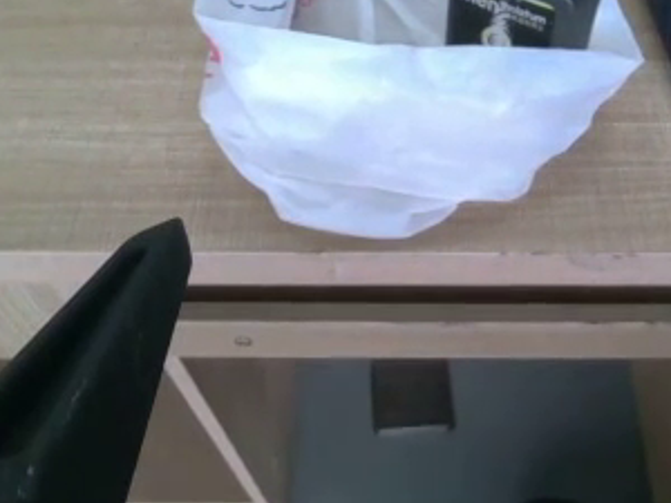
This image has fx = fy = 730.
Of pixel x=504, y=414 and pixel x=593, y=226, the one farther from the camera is pixel x=504, y=414.
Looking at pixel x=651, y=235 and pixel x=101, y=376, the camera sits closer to pixel x=101, y=376.
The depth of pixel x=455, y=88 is 30.3 centimeters.
